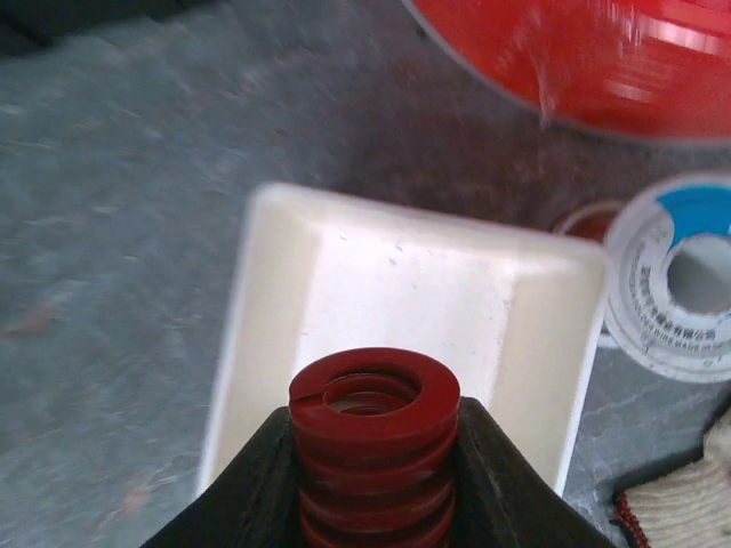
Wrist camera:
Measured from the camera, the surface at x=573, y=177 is 7.9 inches away.
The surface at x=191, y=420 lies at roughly 8.5 inches from the camera.
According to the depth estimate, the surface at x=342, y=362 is 3.4 inches from the camera.
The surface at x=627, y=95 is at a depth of 6.3 inches.
